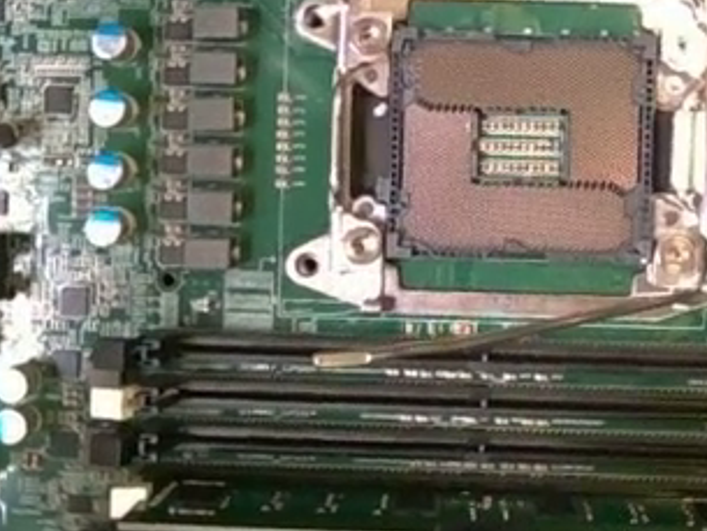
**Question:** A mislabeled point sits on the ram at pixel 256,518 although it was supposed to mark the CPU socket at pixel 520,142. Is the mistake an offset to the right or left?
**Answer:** left

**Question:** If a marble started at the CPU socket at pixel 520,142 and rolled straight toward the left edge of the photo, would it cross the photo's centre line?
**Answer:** yes

